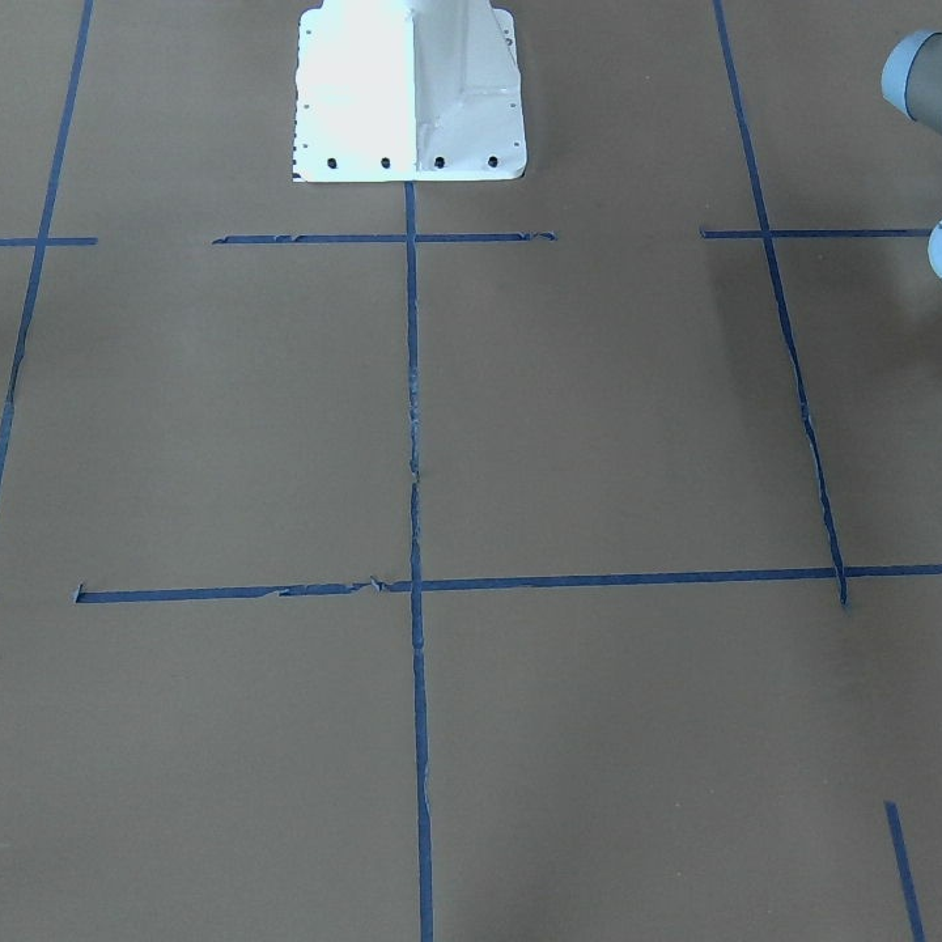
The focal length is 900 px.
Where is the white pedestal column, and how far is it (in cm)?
(390, 92), 99.5 cm
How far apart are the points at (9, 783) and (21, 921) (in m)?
0.108
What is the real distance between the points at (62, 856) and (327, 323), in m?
0.548
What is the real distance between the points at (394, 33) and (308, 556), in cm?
53.8
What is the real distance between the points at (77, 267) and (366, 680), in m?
0.546
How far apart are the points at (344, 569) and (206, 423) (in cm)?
20.7
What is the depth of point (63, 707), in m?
0.780
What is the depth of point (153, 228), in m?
0.983
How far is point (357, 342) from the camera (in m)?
0.937
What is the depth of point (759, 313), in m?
0.975
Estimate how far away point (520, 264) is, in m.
0.987
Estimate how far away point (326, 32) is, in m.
0.979
